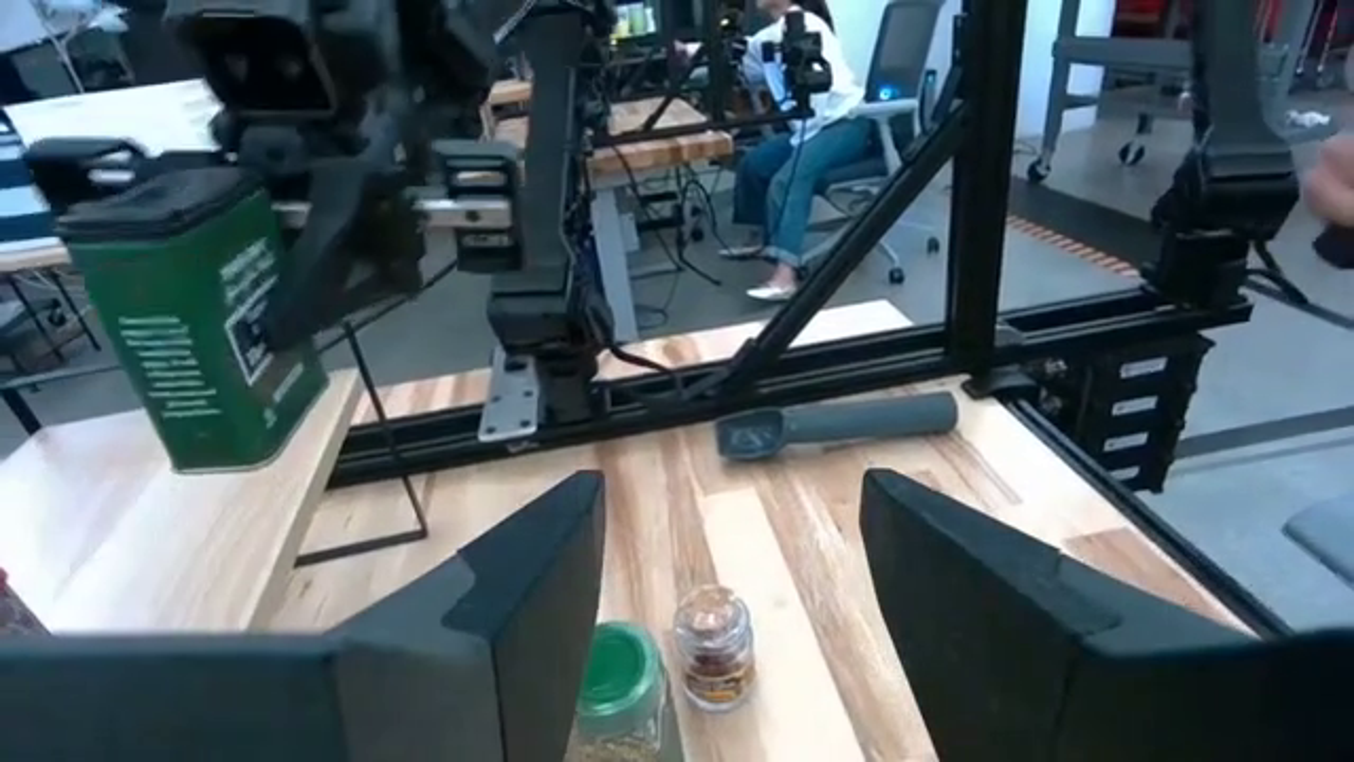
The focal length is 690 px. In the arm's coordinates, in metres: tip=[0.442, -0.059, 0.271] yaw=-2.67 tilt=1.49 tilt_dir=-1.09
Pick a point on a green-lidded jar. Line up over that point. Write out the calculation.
Green-lidded jar: at (627, 718)
Spot straight below the gripper: below the image
Gap right in the image ≈ -0.054 m
Gap up in the image ≈ 0.093 m
Image right, in the arm's axes = (cos(yaw), sin(yaw)) = (cos(-2.67), sin(-2.67)) = (-0.891, -0.454)
Image up, in the arm's axes = (-sin(yaw), cos(yaw)) = (0.454, -0.891)
Move = gap right × image right + gap up × image up = -0.054 × (-0.891, -0.454) + 0.093 × (0.454, -0.891) = (0.090, -0.058) m
Target = tip + move = (0.442, -0.059) + (0.090, -0.058) = (0.532, -0.117) m
Distance to move = √(0.090² + (-0.058)²) = 0.107 m
Lined up to begin with (within 0.02 m)? 0.107 ≥ 0.02, so no
